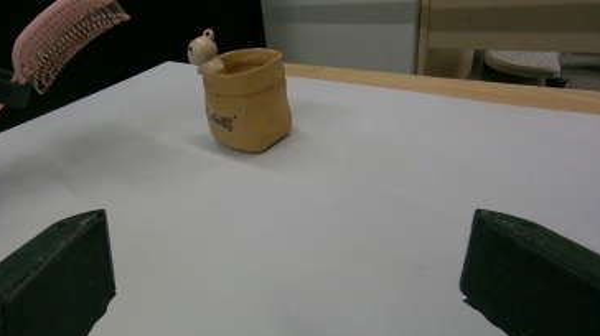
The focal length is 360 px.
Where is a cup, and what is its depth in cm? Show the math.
Position in the image: (248, 99)
Endpoints: (204, 100), (285, 75)
Size in pixels = sqrt((285 - 204)^2 + (100 - 75)^2) = 85 px
Actual size ≈ 7.7 cm
Depth = focal length * actual size / size in pixels = 360 * 7.7 / 85 = 32.6 cm
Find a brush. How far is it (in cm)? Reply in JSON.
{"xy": [65, 38], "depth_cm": 33.3}
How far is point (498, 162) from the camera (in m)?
0.259
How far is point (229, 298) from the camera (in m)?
0.207
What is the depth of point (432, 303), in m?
0.179
